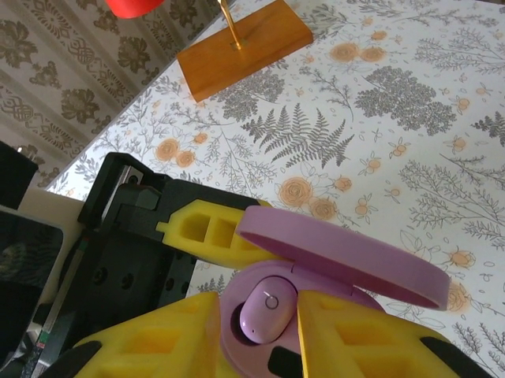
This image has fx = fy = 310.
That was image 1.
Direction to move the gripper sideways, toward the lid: right.
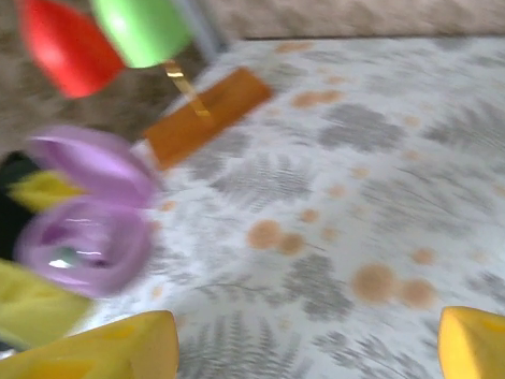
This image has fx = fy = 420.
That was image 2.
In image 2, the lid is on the left.
